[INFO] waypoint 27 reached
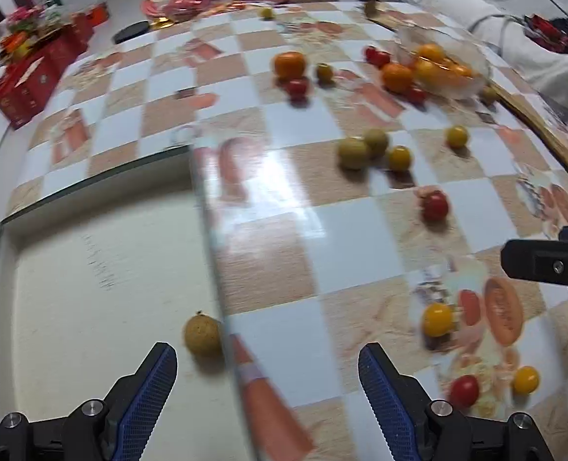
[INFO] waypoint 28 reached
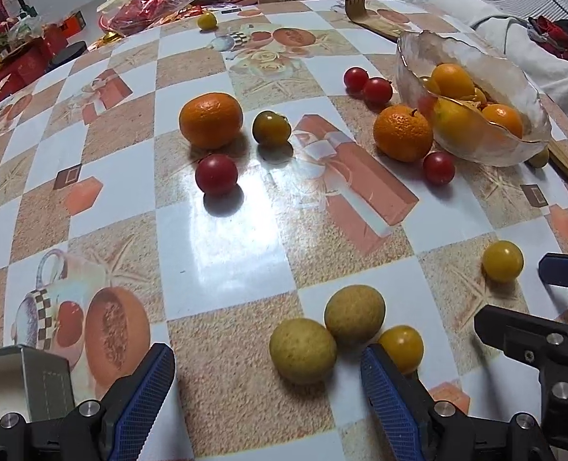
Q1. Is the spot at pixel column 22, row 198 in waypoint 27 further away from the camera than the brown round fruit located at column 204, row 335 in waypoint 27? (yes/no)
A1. yes

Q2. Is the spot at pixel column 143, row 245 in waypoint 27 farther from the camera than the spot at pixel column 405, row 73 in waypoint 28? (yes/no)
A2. yes

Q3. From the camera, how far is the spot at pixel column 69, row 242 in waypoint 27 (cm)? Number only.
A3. 21.7

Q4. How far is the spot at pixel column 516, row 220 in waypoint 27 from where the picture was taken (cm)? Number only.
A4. 21.7

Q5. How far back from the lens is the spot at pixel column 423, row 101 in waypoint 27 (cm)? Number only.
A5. 28.1

